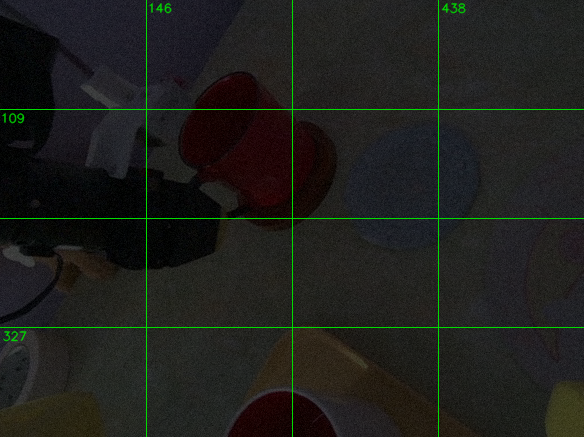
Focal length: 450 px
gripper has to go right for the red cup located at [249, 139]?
No.
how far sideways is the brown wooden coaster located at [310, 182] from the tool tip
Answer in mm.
6 to the left
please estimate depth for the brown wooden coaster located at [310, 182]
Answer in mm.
389
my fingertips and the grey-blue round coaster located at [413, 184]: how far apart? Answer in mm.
266
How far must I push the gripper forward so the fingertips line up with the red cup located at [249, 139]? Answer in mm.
264
